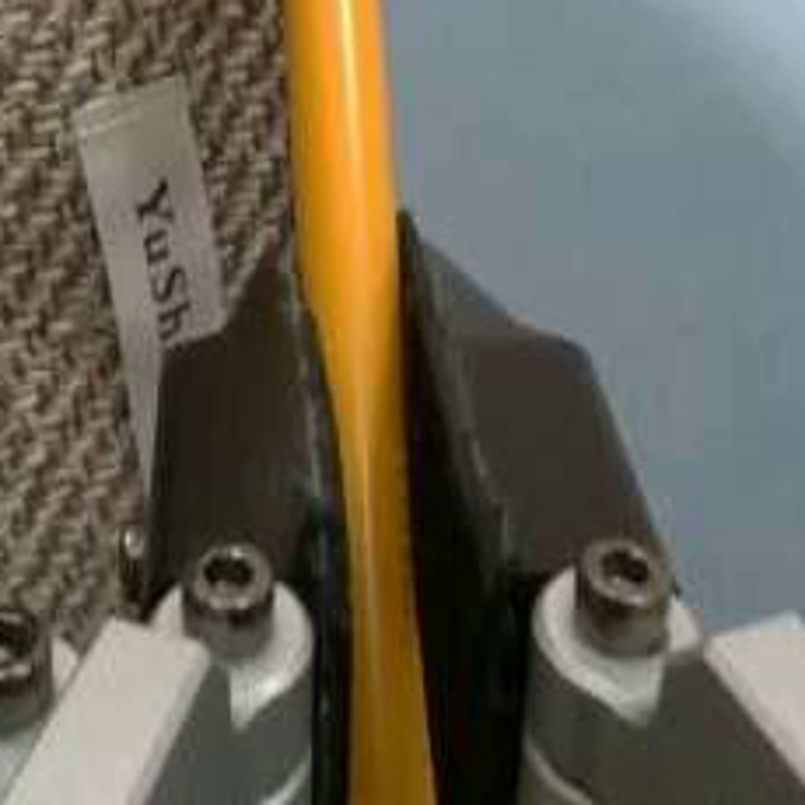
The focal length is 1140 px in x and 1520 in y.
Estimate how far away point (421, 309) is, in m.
0.117
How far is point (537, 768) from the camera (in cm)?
8.8
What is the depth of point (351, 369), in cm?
11.9
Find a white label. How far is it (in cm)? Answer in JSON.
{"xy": [134, 138], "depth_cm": 15.3}
